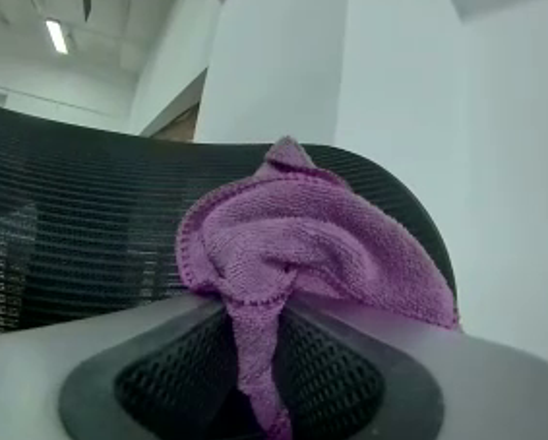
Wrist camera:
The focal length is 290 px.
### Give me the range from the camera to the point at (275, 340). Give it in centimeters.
10.7 cm.

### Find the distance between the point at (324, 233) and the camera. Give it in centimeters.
10.7 cm.

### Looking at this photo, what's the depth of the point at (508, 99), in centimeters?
23.4 cm.

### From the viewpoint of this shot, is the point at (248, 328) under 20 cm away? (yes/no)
Yes.

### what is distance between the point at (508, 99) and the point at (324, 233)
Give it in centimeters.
28.0 cm.

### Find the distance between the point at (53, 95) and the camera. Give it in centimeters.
340.4 cm.

